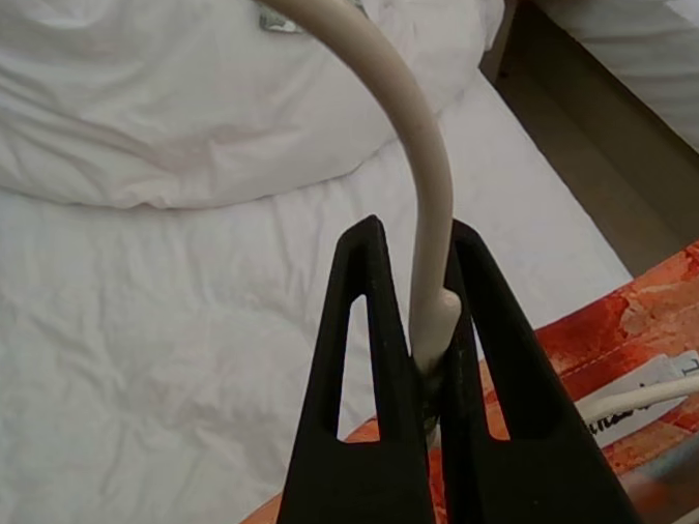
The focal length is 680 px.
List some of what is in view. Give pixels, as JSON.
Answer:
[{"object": "hanger", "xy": [348, 41]}]

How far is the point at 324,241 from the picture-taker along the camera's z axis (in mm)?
934

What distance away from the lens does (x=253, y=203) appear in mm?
986

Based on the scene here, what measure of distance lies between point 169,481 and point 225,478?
0.059 m

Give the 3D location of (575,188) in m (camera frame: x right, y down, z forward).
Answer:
(0.648, -0.209, 1.939)

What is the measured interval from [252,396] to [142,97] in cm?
41.0

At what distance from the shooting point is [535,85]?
225.1cm

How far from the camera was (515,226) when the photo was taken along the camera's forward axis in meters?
0.990

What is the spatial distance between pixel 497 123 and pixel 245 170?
460 mm

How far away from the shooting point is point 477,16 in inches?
46.26

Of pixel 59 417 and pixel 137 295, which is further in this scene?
pixel 137 295

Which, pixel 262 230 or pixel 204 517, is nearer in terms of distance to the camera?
pixel 204 517

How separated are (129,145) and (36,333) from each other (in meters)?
0.272

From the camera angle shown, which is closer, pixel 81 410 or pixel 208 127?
pixel 81 410

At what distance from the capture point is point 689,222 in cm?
178.1

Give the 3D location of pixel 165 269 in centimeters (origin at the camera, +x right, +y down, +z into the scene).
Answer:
(-24.6, 1.1, 90.0)

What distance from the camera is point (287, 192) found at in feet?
3.291

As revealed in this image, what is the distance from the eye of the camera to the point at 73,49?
32.95 inches
